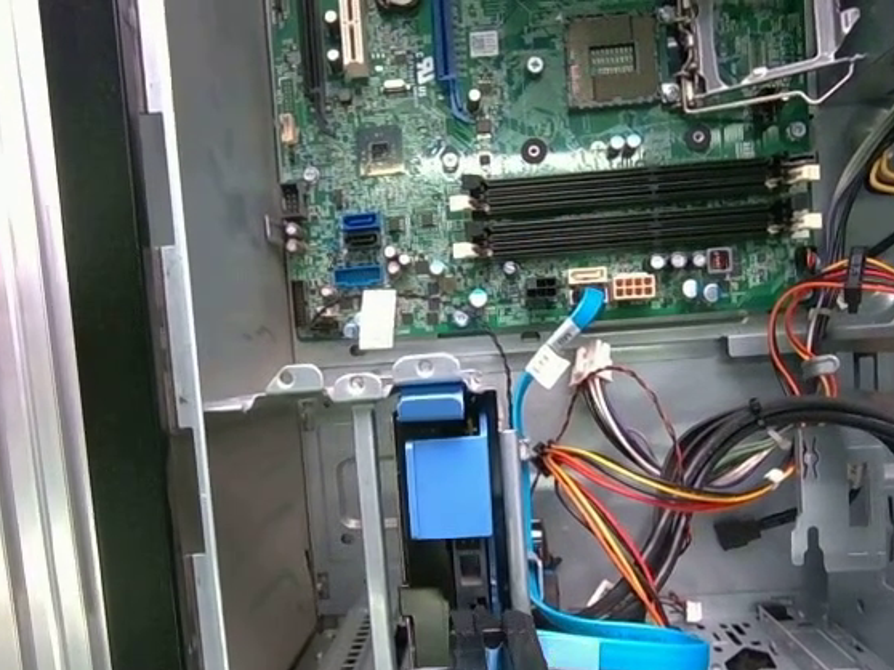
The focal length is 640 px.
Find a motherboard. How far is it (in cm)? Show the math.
Location: (491, 159)
Edges: (279, 171), (809, 144)
Span in pixels = √((809 - 279)² + (171 - 144)²) = 531 px
Physical span ≈ 24.8 cm
Distance = focal length × physical span / span in pixels = 640 × 24.8 / 531 = 29.9 cm
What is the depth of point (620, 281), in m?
0.29
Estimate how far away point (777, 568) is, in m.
0.32
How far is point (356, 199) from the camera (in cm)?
30.2
